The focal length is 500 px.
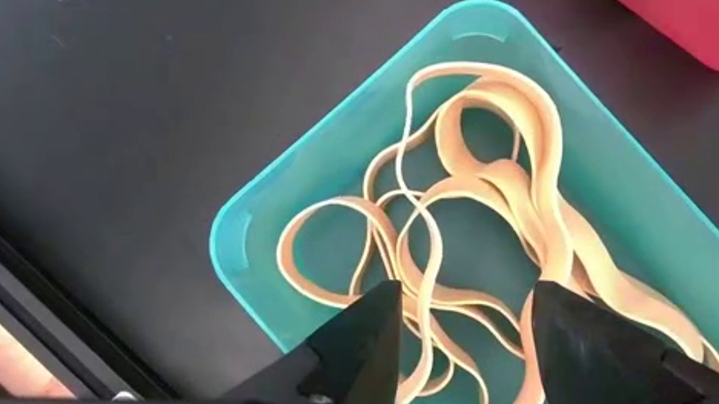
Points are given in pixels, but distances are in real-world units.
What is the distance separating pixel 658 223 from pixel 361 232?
0.396ft

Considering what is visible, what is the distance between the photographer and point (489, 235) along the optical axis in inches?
8.52

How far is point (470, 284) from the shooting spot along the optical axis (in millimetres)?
217

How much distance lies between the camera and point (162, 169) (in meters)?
0.245

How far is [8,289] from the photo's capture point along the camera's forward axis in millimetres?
235

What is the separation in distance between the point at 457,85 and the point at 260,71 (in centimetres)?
9.6

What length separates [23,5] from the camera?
0.857 feet

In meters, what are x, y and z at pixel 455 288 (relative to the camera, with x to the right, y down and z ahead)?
(0.043, 0.038, 0.217)

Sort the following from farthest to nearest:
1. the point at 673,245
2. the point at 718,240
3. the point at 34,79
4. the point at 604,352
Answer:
1. the point at 34,79
2. the point at 673,245
3. the point at 718,240
4. the point at 604,352

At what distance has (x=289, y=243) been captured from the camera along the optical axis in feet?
0.708

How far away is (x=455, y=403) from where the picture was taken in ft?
0.703

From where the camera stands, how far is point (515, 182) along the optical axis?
0.186m

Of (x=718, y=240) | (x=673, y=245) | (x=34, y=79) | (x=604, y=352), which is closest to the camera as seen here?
(x=604, y=352)

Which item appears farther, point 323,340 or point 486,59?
point 486,59

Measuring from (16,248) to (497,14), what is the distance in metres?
0.245

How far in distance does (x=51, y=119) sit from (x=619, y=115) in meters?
0.267

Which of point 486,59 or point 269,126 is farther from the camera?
point 269,126

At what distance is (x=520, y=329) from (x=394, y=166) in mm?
89

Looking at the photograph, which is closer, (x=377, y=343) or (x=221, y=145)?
(x=377, y=343)

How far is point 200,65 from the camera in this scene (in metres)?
0.244

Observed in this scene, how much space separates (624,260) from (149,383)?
0.718 ft

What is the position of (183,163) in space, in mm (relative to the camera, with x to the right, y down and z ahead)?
(-82, -18, 243)

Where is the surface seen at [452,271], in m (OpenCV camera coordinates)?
(0.042, 0.031, 0.218)
